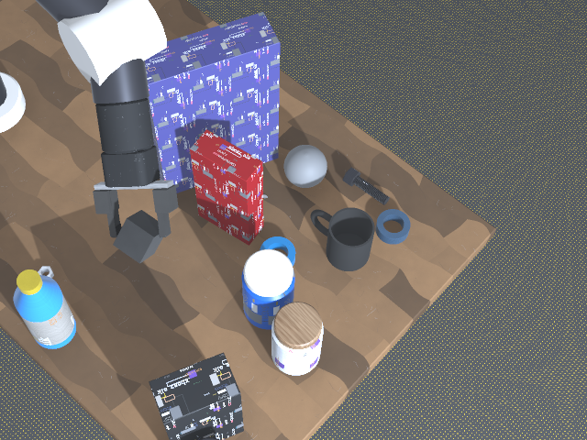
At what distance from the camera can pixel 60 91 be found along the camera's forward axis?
4.933ft

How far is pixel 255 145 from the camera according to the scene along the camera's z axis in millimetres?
1390

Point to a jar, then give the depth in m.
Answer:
(296, 338), 1.183 m

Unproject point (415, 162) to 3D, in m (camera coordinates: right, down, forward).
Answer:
(0.334, -0.158, 2.506)

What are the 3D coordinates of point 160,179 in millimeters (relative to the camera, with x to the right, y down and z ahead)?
(-206, -63, 1415)

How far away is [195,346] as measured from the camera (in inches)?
50.90

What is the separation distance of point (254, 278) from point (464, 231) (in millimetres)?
369

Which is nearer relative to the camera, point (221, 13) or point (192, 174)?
point (192, 174)

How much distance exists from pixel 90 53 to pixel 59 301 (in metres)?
0.385

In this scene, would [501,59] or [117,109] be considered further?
[501,59]

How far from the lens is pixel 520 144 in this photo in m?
2.544

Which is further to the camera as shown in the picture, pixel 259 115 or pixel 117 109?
pixel 259 115

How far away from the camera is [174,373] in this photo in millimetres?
1103

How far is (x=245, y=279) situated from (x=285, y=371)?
153 millimetres

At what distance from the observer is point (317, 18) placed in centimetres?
274.8

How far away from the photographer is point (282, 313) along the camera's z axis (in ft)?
3.937

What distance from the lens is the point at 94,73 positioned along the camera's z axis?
0.980 meters

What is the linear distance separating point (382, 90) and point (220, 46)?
147.5 cm
